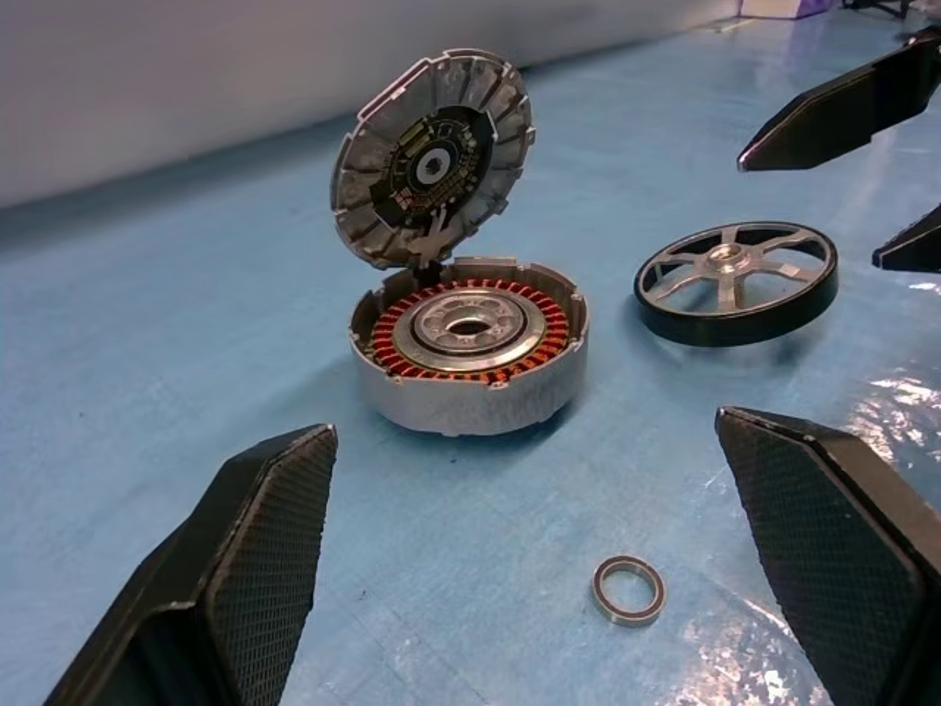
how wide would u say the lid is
Around 9.1 centimeters
